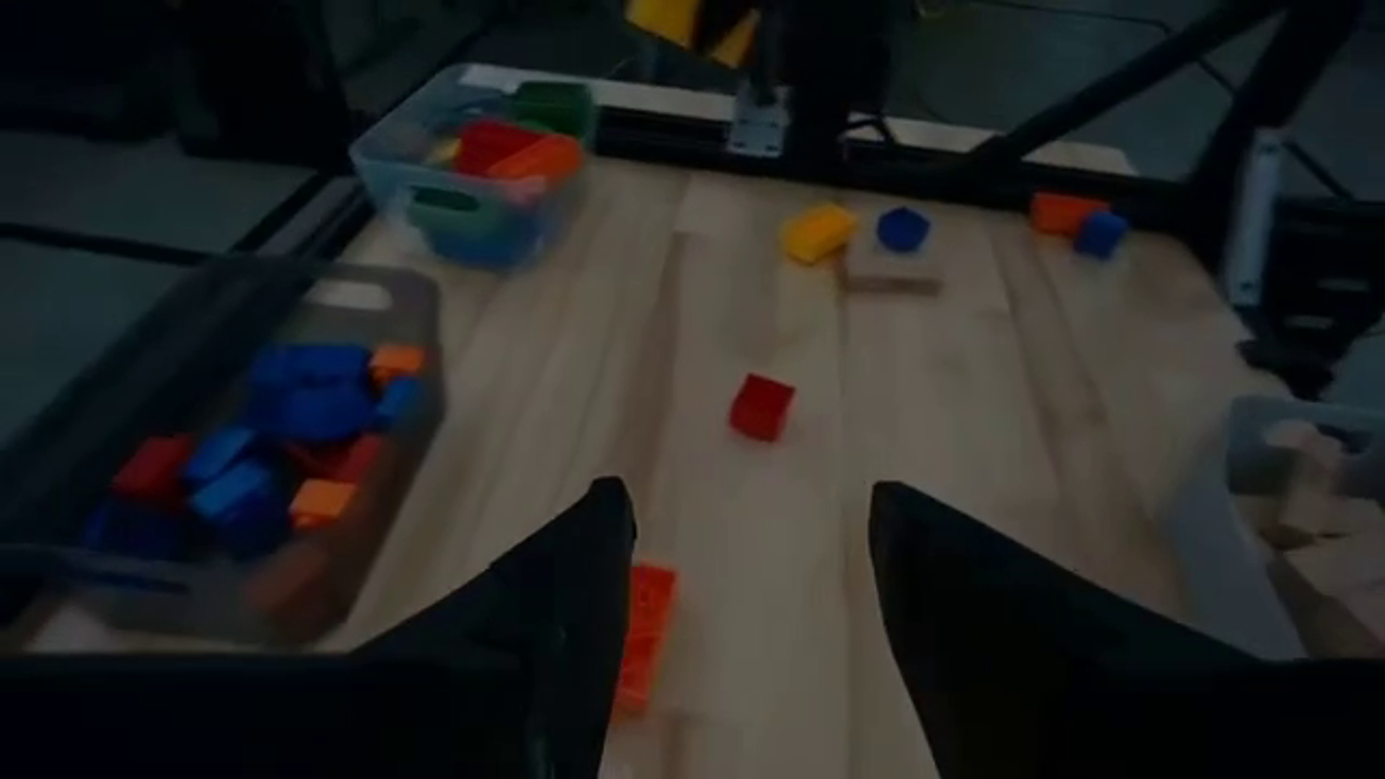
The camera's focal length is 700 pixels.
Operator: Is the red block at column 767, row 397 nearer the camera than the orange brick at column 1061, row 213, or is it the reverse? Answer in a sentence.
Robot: In the comparison between the red block at column 767, row 397 and the orange brick at column 1061, row 213, the closer to the camera is the red block.
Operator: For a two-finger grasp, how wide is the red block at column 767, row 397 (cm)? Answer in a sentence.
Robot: The red block at column 767, row 397 measures 3.1 cm across.
